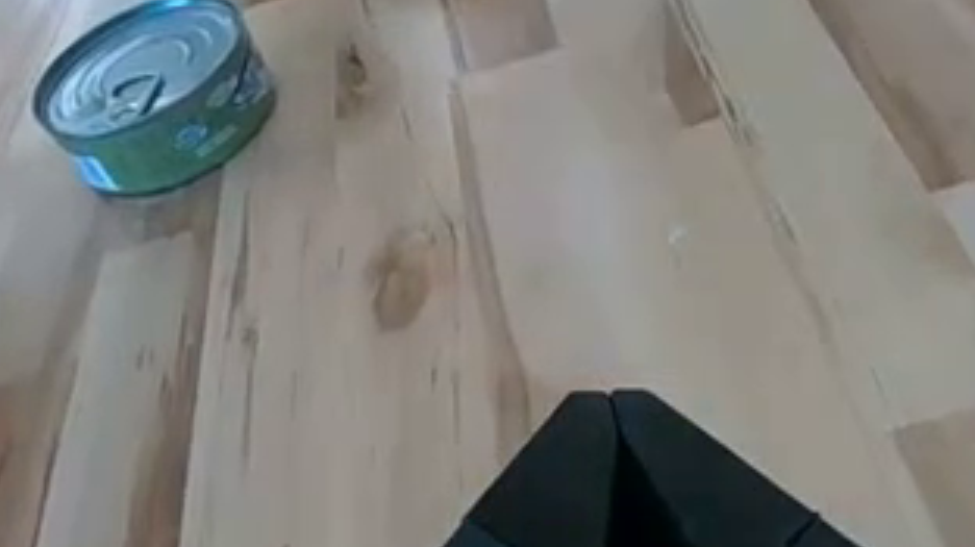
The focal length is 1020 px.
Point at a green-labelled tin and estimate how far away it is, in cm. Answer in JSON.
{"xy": [154, 98], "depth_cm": 36.7}
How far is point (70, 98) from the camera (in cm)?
37.9
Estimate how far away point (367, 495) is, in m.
0.261
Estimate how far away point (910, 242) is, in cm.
27.1
